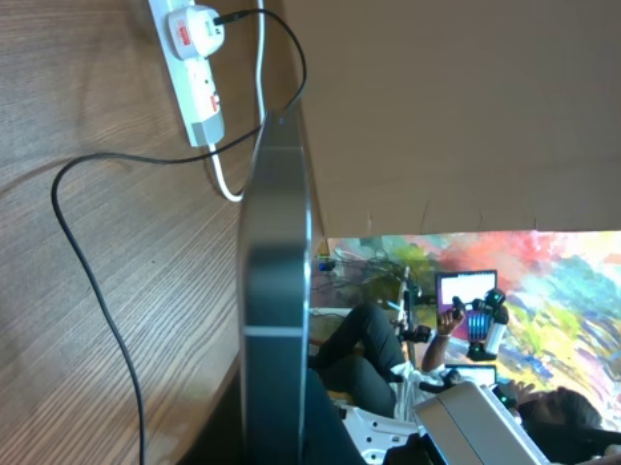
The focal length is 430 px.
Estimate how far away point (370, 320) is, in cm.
177.7
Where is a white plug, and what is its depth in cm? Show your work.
Position in the image: (198, 36)
Opposite edges: (171, 38), (219, 25)
Span in the image = √((219 - 171)² + (38 - 25)²) = 50 px
Real span ≈ 5.3 cm
Depth = focal length · real span / span in the image = 430 · 5.3 / 50 = 45.6 cm
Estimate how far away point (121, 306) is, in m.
0.415
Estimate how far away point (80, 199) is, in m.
0.371
